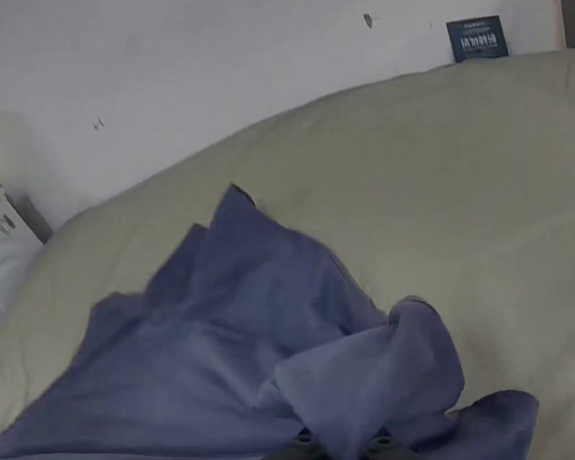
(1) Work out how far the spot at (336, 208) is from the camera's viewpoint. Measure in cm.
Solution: Approx. 38.7 cm
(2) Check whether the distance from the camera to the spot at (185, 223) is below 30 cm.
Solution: No
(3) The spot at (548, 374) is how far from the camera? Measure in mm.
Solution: Approx. 144 mm
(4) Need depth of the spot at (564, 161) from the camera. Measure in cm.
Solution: Approx. 27.2 cm
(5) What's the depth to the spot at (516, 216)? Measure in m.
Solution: Approx. 0.252 m
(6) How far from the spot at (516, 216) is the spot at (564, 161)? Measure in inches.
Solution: Approx. 4.7 in
